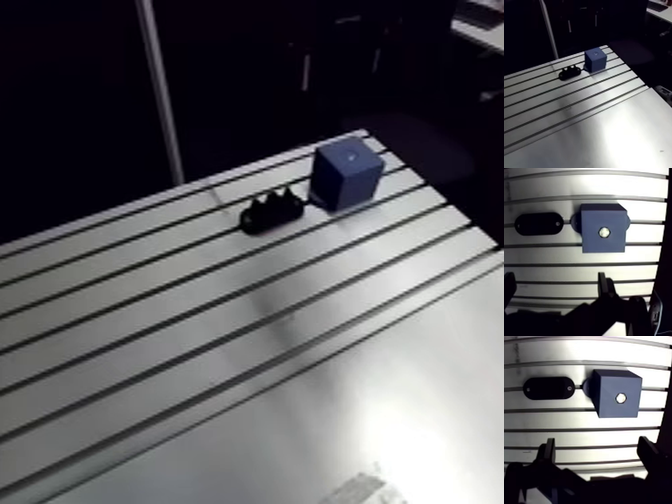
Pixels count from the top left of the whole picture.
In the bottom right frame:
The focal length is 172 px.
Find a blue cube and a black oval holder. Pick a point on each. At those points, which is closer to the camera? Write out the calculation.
Blue cube: at (616, 394), depth ≈ 27.6 cm
Black oval holder: at (547, 388), depth ≈ 33.2 cm
Compare the depths: 27.6 < 33.2
Answer: blue cube
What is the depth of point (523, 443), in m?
0.40
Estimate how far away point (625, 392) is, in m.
0.27
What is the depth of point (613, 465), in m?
0.44
